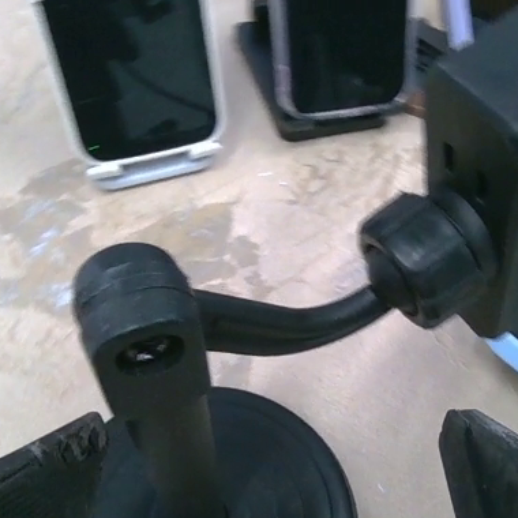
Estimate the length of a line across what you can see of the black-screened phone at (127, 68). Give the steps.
Actual size: about 6.6 cm
Endpoints: (62, 80), (207, 55)
Size in pixels = sqrt((207 - 62)^2 + (80 - 55)^2) = 147 px
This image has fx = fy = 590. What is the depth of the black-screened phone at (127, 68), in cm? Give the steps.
Depth = focal length * actual size / size in pixels = 590 * 6.6 / 147 = 26.5 cm
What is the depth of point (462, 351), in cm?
26.8
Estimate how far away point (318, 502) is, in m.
0.21
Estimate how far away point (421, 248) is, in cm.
11.0
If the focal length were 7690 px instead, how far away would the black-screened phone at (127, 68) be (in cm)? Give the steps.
Depth = focal length * actual size / size in pixels = 7690 * 6.6 / 147 = 345.3 cm
